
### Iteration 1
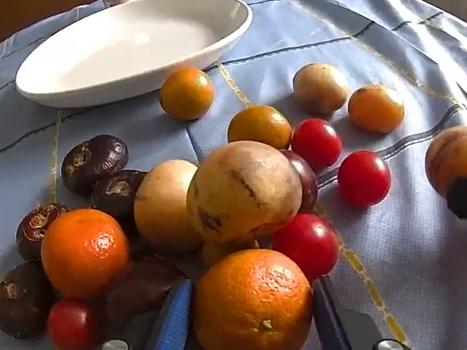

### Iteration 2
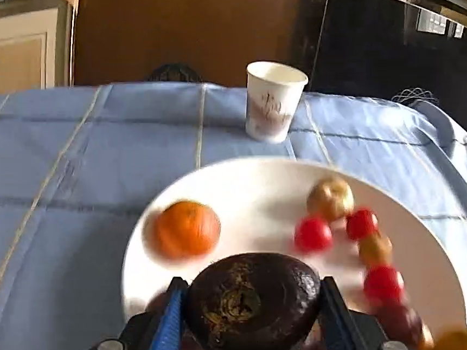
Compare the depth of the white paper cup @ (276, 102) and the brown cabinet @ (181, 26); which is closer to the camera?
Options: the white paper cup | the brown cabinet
the white paper cup
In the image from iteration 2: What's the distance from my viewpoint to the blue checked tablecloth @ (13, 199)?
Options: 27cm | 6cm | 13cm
27cm
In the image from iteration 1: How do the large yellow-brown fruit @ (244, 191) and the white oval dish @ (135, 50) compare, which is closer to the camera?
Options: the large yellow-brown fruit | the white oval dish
the large yellow-brown fruit
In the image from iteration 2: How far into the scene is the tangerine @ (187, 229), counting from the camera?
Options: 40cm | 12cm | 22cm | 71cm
22cm
